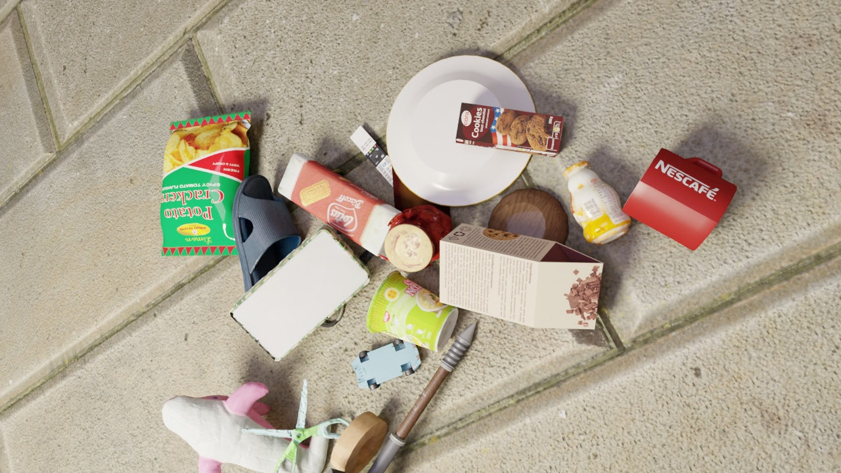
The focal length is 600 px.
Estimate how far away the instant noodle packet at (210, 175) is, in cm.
108.0
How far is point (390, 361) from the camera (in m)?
0.906
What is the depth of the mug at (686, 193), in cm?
73.2
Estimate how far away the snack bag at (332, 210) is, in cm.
95.3
